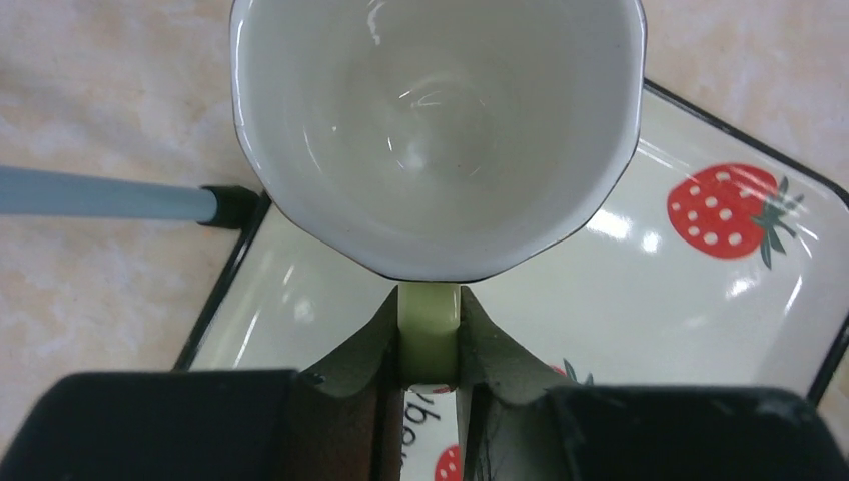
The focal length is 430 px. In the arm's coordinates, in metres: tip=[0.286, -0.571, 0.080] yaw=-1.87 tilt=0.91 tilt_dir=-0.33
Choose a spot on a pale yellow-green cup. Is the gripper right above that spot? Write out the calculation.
Pale yellow-green cup: at (429, 336)
Spot straight below the gripper: (431, 296)
Error right in the picture ≈ -0.002 m
Error up in the picture ≈ -0.006 m
Picture right, in the arm's axes = (cos(yaw), sin(yaw)) = (cos(-1.87), sin(-1.87)) = (-0.295, -0.956)
Picture up, in the arm's axes = (-sin(yaw), cos(yaw)) = (0.956, -0.295)
Move = error right · picture right + error up · picture up = -0.002 · (-0.295, -0.956) + (-0.006) · (0.956, -0.295) = (-0.005, 0.004) m
Target = tip + move = (0.286, -0.571) + (-0.005, 0.004) = (0.281, -0.567) m
Distance to move = √((-0.005)² + 0.004²) = 0.006 m
Lined up (within 0.02 m)? 0.006 < 0.02, so yes
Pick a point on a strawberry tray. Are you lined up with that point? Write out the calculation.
Strawberry tray: at (702, 301)
Spot straight below the gripper: (431, 296)
Error right in the picture ≈ 0.133 m
Error up in the picture ≈ -0.008 m
Picture right, in the arm's axes = (cos(yaw), sin(yaw)) = (cos(-1.87), sin(-1.87)) = (-0.295, -0.956)
Picture up, in the arm's axes = (-sin(yaw), cos(yaw)) = (0.956, -0.295)
Move = error right · picture right + error up · picture up = 0.133 · (-0.295, -0.956) + (-0.008) · (0.956, -0.295) = (-0.047, -0.125) m
Target = tip + move = (0.286, -0.571) + (-0.047, -0.125) = (0.239, -0.696) m
Distance to move = √((-0.047)² + (-0.125)²) = 0.134 m
Lined up (within 0.02 m)? 0.134 ≥ 0.02, so no
